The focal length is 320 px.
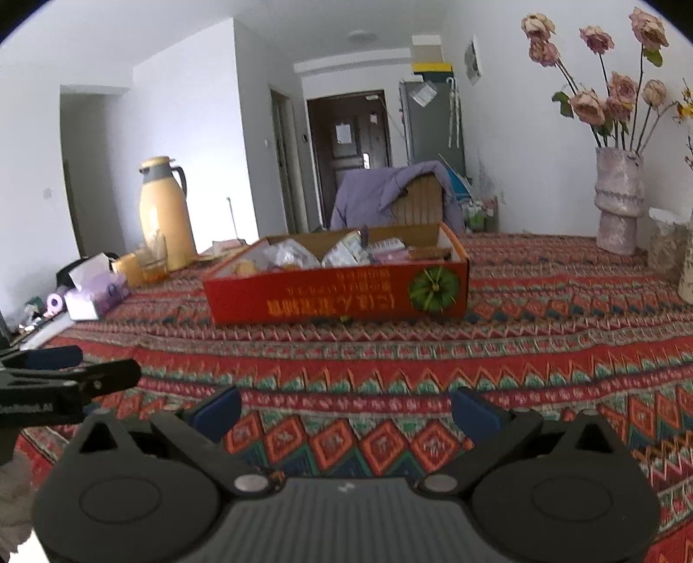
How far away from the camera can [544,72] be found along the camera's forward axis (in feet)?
2.66

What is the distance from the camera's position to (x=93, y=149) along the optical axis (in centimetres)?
256.4

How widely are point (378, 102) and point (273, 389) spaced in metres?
4.88

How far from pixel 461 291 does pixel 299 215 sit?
13.118ft

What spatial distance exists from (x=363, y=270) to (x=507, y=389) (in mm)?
189

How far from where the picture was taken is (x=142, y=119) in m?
2.40

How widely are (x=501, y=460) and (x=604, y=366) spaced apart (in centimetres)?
26.3

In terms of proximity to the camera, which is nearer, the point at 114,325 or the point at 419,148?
the point at 114,325

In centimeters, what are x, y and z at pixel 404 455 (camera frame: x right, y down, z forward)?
(3.7, 9.4, 19.5)

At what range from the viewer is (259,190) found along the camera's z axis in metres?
2.87

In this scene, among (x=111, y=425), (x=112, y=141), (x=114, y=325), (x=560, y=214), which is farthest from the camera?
(x=112, y=141)

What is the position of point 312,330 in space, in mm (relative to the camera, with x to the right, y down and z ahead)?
(-41, 20, 370)

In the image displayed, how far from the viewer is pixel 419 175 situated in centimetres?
118.9

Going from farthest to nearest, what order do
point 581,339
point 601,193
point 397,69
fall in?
point 397,69, point 601,193, point 581,339

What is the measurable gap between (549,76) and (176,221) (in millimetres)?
1382

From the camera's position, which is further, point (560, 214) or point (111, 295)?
point (560, 214)

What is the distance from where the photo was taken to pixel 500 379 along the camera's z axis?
248 mm

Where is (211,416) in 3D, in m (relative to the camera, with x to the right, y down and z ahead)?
(-0.048, 0.036, 0.102)

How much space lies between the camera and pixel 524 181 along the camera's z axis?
1.34 metres

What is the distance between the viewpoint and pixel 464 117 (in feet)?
7.82

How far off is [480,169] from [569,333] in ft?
7.66

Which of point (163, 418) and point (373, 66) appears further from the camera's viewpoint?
point (373, 66)

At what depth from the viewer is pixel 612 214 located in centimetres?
50.0
